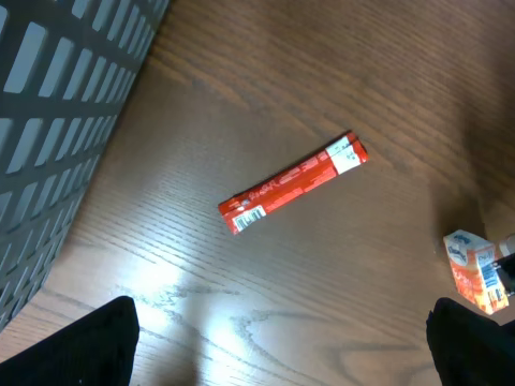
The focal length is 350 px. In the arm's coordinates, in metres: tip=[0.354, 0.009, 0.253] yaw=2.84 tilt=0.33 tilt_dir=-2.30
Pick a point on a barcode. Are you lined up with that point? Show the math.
Barcode: at (254, 213)
Where the gripper would land: (242, 186)
Offset right in the picture ≈ 0.011 m
Offset up in the picture ≈ -0.027 m
Picture right, in the arm's axes = (cos(yaw), sin(yaw)) = (cos(2.84), sin(2.84)) = (-0.955, 0.297)
Picture up, in the arm's axes = (-sin(yaw), cos(yaw)) = (-0.297, -0.955)
Move = offset right × picture right + offset up × picture up = 0.011 × (-0.955, 0.297) + (-0.027) × (-0.297, -0.955) = (-0.002, 0.029) m
Goal = tip + move = (0.354, 0.009) + (-0.002, 0.029) = (0.352, 0.038) m
Distance to move = √((-0.002)² + 0.029²) = 0.029 m
Lined up (within 0.02 m)? 0.029 ≥ 0.02, so no
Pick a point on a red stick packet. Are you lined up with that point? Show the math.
Red stick packet: at (343, 154)
Where the gripper would land: (242, 186)
Offset right in the picture ≈ 0.101 m
Offset up in the picture ≈ 0.032 m
Picture right, in the arm's axes = (cos(yaw), sin(yaw)) = (cos(2.84), sin(2.84)) = (-0.955, 0.297)
Picture up, in the arm's axes = (-sin(yaw), cos(yaw)) = (-0.297, -0.955)
Move = offset right × picture right + offset up × picture up = 0.101 × (-0.955, 0.297) + 0.032 × (-0.297, -0.955) = (-0.106, -0.001) m
Goal = tip + move = (0.354, 0.009) + (-0.106, -0.001) = (0.248, 0.008) m
Distance to move = √((-0.106)² + (-0.001)²) = 0.106 m
Lined up (within 0.02 m)? 0.106 ≥ 0.02, so no
